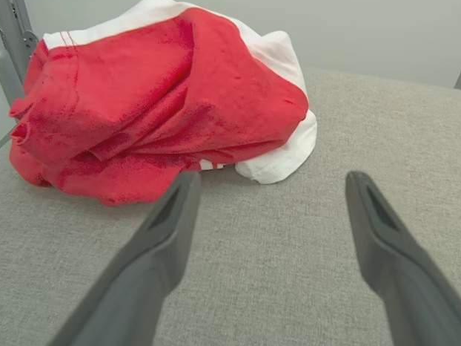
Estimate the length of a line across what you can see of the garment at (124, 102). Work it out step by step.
Actual size ≈ 18.4 cm
Endpoints: (18, 119), (301, 76)
Apparent size = √((301 − 18)² + (119 − 76)²) = 286 px
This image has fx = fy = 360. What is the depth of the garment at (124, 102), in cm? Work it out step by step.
Depth = focal length × actual size / apparent size = 360 × 18.4 / 286 = 23.2 cm
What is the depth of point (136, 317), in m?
0.068
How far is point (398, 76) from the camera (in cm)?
78.7
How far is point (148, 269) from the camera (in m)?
0.074
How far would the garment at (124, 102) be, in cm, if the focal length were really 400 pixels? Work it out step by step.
Depth = focal length × actual size / apparent size = 400 × 18.4 / 286 = 25.7 cm
